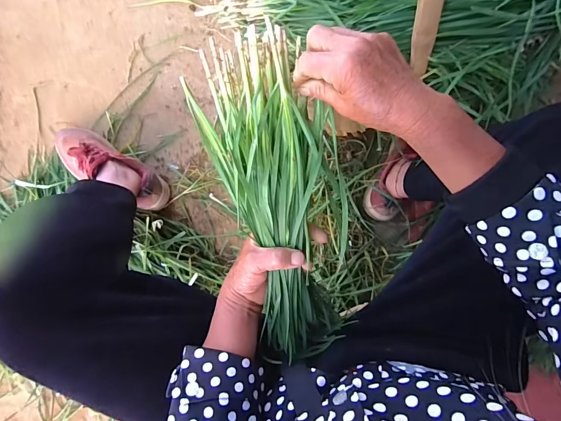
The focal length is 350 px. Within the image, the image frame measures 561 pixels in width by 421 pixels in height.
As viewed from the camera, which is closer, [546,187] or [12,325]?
[546,187]

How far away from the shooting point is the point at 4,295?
1.269ft

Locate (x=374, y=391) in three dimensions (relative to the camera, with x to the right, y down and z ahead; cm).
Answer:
(8.1, 15.6, 29.9)

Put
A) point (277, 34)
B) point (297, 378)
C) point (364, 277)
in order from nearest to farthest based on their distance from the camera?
point (277, 34) < point (297, 378) < point (364, 277)

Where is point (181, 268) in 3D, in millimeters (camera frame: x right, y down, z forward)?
(-209, 123, 731)

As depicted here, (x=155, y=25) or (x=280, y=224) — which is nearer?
(x=280, y=224)

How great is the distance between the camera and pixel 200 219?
2.673 feet

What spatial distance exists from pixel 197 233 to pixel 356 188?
38.3 centimetres

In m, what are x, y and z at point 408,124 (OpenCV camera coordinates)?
(0.110, -0.074, 0.299)

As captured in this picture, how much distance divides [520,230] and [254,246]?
261mm

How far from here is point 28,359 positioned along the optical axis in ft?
1.254

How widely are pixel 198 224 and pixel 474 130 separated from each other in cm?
63.7

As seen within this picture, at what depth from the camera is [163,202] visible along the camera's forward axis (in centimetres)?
78.2

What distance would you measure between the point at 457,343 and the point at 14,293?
53.0 cm

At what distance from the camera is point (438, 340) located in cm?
44.6

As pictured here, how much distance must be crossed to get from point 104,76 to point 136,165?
0.262 m

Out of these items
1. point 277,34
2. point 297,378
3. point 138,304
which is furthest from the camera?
point 138,304

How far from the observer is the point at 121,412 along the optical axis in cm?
40.0

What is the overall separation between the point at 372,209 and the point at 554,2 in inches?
17.95

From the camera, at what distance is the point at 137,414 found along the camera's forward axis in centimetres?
40.5

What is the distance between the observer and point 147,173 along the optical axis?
2.417ft

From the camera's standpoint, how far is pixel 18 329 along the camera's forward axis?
38.5 centimetres

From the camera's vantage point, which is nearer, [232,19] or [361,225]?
[232,19]
